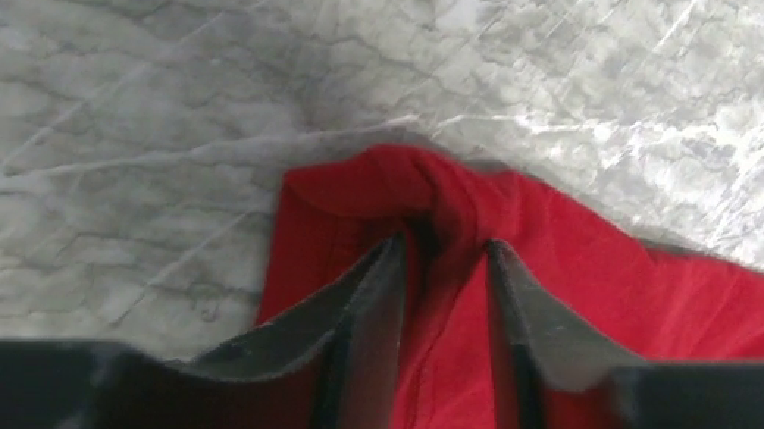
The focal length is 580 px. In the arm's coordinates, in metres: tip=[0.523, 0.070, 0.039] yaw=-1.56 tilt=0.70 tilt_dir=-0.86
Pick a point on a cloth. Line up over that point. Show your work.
Cloth: pixel (667, 306)
Where the gripper would land: (424, 230)
Error right in the picture ≈ 0.114 m
Error up in the picture ≈ -0.072 m
Picture right, in the arm's axes = (cos(yaw), sin(yaw)) = (cos(-1.56), sin(-1.56)) = (0.011, -1.000)
Picture up, in the arm's axes = (-sin(yaw), cos(yaw)) = (1.000, 0.011)
Move = error right * picture right + error up * picture up = 0.114 * (0.011, -1.000) + (-0.072) * (1.000, 0.011) = (-0.071, -0.115) m
Target = tip + move = (0.523, 0.070) + (-0.071, -0.115) = (0.452, -0.045) m
Length of the move = sqrt((-0.071)^2 + (-0.115)^2) = 0.135 m
Already lined up (within 0.02 m)? 0.135 >= 0.02, so no
